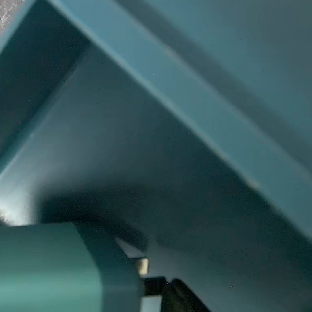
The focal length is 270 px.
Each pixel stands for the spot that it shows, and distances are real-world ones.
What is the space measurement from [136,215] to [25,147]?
0.173 ft

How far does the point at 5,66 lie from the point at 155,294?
85 millimetres

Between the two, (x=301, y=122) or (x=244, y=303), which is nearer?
(x=301, y=122)

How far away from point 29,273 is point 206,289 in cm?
7.7

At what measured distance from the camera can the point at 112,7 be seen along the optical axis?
0.039 metres

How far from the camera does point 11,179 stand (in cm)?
10.5

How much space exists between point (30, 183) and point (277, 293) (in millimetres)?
104

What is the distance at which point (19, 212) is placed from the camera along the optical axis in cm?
10.8

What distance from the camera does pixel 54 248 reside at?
81 millimetres

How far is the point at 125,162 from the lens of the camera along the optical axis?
4.31 inches

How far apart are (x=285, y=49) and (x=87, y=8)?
0.100 ft

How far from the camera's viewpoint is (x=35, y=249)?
78 mm

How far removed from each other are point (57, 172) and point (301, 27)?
0.290 ft

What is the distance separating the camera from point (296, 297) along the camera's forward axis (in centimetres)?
12.5

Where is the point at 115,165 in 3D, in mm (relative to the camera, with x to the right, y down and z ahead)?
(-17, 3, 109)

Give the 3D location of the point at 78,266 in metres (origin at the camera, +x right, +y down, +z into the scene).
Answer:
(-0.022, 0.029, 0.075)

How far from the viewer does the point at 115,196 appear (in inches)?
4.39

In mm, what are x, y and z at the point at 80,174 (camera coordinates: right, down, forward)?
(-31, 7, 108)

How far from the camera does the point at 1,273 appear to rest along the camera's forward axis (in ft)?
0.213

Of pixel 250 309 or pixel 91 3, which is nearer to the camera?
pixel 91 3

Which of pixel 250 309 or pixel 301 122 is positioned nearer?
pixel 301 122
